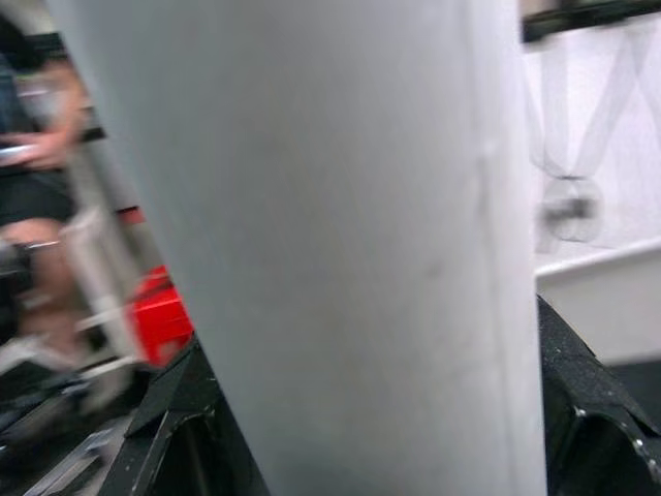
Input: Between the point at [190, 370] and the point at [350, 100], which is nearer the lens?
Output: The point at [350, 100].
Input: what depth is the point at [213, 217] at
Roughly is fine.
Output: 51 mm.
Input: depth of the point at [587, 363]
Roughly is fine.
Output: 67 mm.
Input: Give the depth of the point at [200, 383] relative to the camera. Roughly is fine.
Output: 69 mm.
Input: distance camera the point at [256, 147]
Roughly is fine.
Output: 47 mm.
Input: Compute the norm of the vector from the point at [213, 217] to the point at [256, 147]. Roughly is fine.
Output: 11 mm.
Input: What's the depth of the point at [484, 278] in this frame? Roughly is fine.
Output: 55 mm.
